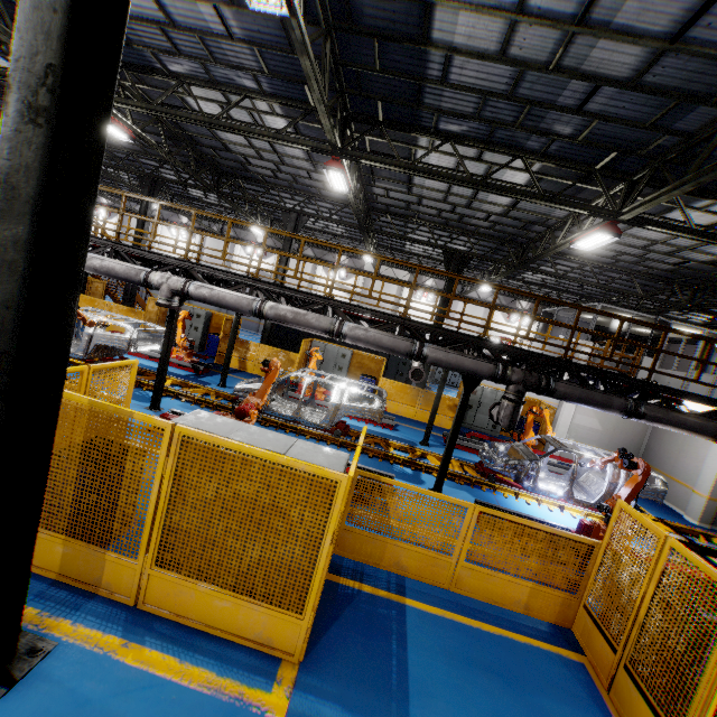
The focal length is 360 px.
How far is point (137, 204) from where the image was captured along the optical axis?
3412 cm

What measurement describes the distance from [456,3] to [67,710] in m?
9.98

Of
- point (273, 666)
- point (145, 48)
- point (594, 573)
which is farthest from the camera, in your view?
point (145, 48)

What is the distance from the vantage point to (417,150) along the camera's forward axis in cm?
1081

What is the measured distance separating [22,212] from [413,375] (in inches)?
447

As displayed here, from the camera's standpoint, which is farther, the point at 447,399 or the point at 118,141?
the point at 118,141

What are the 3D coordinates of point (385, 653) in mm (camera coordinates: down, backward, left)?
(3631, -4410, -338)

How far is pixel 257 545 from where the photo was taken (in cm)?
396

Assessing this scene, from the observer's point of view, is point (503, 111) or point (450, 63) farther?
point (503, 111)

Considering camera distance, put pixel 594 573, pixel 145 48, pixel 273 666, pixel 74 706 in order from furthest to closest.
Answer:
1. pixel 145 48
2. pixel 594 573
3. pixel 273 666
4. pixel 74 706

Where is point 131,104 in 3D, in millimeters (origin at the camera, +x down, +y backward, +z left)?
(-7272, -10273, 6501)

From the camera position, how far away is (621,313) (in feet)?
53.1

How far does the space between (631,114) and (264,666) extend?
1096cm

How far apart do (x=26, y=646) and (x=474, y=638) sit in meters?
5.19

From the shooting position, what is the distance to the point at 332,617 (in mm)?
4719

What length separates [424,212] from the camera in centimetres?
1606

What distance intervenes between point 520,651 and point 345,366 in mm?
13987

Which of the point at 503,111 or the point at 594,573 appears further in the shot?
the point at 503,111

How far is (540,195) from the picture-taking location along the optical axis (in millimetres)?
9359

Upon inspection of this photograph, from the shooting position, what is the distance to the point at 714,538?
1094 cm

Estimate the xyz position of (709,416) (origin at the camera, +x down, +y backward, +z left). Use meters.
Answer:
(1.36, -8.46, -8.29)

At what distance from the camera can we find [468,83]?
7.50 m

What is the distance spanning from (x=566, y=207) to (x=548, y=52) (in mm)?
3966
